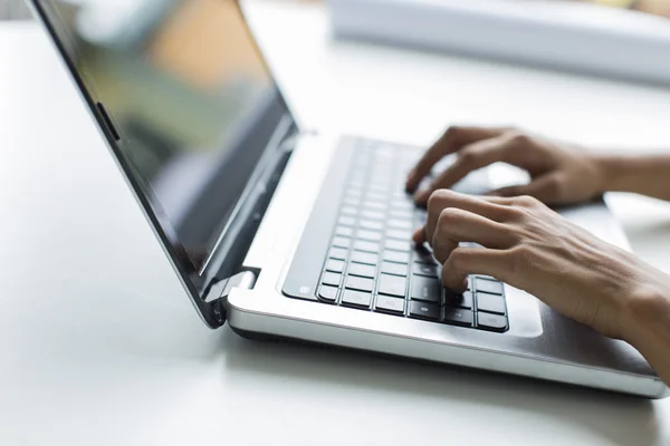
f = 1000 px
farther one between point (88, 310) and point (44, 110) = point (44, 110)
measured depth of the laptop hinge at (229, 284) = 0.734 m
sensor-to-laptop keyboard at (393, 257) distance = 0.785 m
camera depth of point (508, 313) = 0.736 m
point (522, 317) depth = 0.734 m
